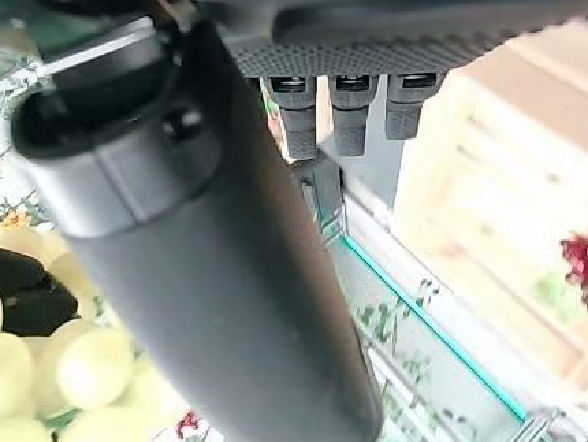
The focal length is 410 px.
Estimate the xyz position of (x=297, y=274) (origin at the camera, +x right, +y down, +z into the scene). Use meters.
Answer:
(0.000, 0.008, 0.066)

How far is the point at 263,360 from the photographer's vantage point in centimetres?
6.6

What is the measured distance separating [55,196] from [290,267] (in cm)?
3.3

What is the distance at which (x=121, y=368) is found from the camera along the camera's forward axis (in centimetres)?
13.3

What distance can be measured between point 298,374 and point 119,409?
3.54 inches

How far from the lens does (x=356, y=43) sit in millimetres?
67

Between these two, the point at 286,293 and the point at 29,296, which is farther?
the point at 29,296

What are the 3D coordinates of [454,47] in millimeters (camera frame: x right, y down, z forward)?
(27, -30, 68)

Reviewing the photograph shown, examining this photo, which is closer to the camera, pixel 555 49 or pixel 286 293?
pixel 286 293

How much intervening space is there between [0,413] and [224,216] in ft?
0.38

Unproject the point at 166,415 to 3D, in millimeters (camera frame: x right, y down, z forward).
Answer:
(-42, 63, 139)

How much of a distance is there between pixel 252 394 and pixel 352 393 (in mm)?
22

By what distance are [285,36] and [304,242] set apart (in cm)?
3.2

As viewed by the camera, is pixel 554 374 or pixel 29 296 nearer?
pixel 29 296

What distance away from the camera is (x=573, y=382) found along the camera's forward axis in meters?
0.56

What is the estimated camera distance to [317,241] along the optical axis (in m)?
0.07

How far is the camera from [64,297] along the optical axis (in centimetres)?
17.7

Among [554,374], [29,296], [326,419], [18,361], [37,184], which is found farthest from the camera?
[554,374]

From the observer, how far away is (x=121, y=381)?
13.3 cm

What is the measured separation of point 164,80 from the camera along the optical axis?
2.00 inches

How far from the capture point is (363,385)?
86 millimetres

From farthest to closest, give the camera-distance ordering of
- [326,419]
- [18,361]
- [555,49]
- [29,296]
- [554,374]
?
[554,374], [555,49], [29,296], [18,361], [326,419]

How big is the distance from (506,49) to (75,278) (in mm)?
382
